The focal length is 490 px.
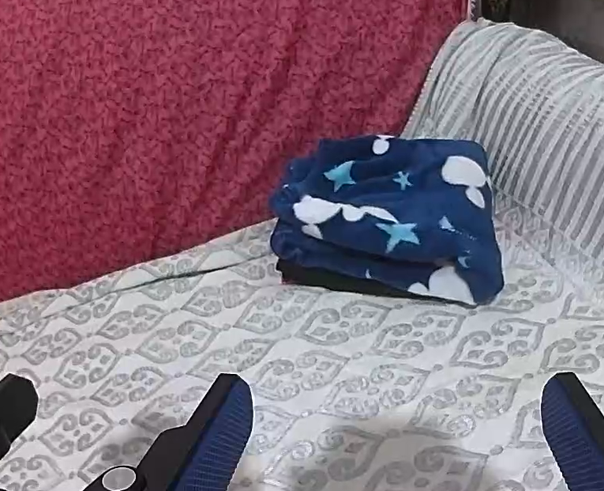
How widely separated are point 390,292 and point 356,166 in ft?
0.59

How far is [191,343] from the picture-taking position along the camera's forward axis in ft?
2.08

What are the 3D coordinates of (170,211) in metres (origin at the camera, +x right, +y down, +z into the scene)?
(-0.231, -0.058, 0.824)

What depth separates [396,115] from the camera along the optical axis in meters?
0.82

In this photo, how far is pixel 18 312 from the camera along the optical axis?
2.505 feet

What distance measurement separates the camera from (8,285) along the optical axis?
0.81 meters

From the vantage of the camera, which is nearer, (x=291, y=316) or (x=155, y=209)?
(x=291, y=316)

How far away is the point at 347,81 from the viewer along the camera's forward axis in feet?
2.61

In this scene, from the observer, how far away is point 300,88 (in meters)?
0.78

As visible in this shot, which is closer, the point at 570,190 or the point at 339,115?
the point at 570,190

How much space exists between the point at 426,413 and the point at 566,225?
0.29m

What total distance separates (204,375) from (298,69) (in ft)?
1.64

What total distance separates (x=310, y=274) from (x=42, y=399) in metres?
0.43

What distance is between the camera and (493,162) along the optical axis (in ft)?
2.15

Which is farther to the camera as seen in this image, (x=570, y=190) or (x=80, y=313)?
(x=80, y=313)

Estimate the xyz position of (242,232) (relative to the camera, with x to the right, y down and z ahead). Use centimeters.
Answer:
(-10.2, -2.3, 83.4)

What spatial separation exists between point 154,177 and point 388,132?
0.41 m

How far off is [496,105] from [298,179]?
1.007 feet

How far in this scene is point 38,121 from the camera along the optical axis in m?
0.72

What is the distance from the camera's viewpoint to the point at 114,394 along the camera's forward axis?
588mm

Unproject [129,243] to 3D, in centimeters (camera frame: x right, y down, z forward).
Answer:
(-30.8, -0.3, 82.9)
